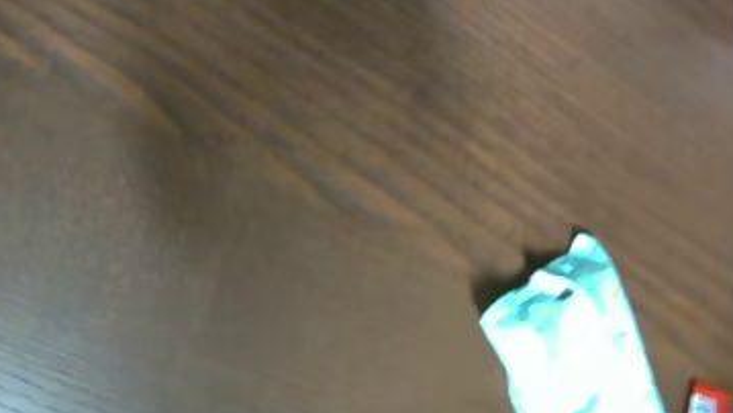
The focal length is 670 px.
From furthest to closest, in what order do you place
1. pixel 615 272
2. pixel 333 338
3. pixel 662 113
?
1. pixel 662 113
2. pixel 615 272
3. pixel 333 338

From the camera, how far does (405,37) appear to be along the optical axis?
0.334 metres

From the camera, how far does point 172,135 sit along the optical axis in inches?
11.38

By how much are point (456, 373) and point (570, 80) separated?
0.167 meters

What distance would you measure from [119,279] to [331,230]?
9.8 cm

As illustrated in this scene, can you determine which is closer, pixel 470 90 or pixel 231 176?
pixel 231 176

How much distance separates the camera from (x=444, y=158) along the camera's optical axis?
1.105ft

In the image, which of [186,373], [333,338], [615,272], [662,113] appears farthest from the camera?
[662,113]

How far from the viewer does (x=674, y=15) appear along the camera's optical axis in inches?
15.66

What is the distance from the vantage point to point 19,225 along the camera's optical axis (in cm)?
26.3

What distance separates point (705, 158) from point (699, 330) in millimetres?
99

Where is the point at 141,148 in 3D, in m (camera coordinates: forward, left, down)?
(0.284, 0.097, -0.025)

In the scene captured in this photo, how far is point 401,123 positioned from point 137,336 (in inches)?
6.24

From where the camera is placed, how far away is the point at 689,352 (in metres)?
0.386

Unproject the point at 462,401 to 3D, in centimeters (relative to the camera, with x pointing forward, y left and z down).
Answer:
(33.1, -4.8, 9.8)

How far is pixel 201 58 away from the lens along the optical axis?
296mm

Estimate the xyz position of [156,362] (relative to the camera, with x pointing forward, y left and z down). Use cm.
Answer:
(27.8, 9.2, 6.8)

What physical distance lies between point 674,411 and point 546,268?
12.8cm

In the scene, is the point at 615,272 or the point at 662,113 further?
the point at 662,113

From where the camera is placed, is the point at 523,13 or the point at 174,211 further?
the point at 523,13

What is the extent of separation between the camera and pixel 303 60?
314mm

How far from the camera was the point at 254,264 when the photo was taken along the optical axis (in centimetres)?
29.8

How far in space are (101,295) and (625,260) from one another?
10.80 inches
